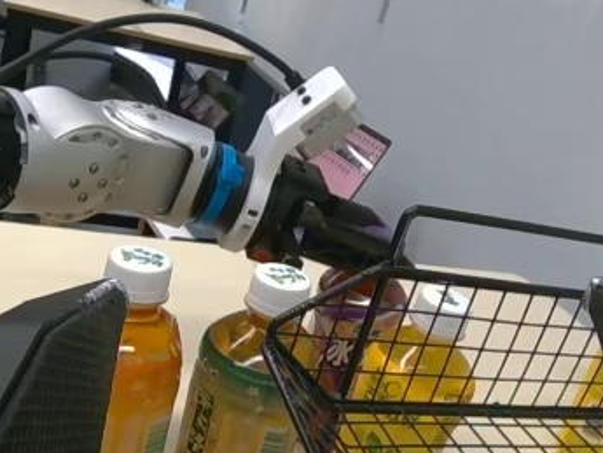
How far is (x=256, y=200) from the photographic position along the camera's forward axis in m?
0.366

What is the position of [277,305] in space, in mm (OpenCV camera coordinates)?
(-11, 37, 320)

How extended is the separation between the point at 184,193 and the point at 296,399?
0.615 feet

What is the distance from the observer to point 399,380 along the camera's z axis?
334 mm

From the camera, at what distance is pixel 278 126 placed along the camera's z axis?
1.202 feet

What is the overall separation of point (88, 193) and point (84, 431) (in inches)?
10.50

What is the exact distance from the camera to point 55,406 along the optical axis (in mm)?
73

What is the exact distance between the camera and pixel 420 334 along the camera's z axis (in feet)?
1.145

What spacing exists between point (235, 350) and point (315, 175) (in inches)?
4.50

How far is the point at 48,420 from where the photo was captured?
7.1 centimetres

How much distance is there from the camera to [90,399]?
84 millimetres

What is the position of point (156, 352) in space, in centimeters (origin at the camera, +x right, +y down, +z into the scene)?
(-6.6, 5.8, 31.3)

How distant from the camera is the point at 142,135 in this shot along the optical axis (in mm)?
346

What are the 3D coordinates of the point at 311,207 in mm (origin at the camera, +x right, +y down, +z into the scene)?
(6, -10, 381)

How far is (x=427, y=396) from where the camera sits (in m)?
0.341

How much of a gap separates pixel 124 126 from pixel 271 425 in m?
0.165

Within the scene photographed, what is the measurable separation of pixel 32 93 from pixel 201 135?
0.292 feet
